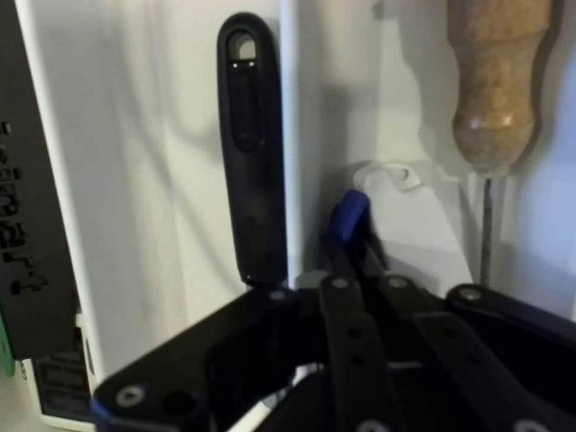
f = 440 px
farther item, the spot at pixel (498, 239) vs the spot at pixel (488, 380)	The spot at pixel (498, 239)
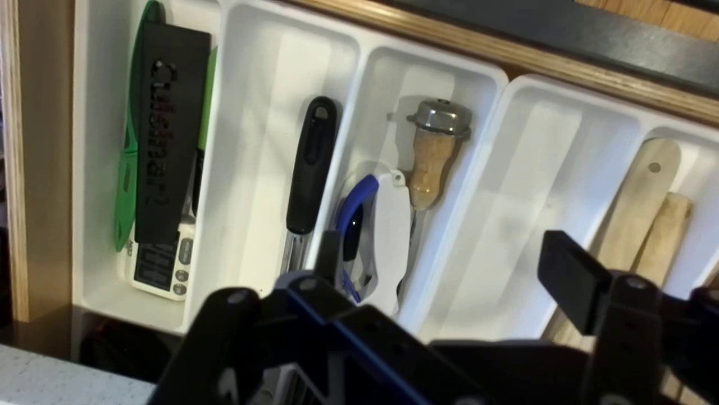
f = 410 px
farther item, the dividers at (347, 113) vs the timer at (160, 270)	The timer
